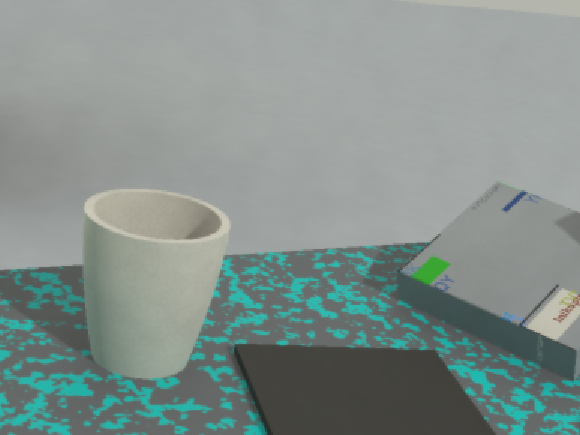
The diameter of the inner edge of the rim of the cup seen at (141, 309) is 0.04 m.
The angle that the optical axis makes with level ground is 20 deg.
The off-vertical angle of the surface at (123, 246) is 2 deg.
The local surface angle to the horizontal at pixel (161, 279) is 85 deg.
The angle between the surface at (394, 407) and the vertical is 90 deg.
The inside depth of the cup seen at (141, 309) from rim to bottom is 0.05 m.
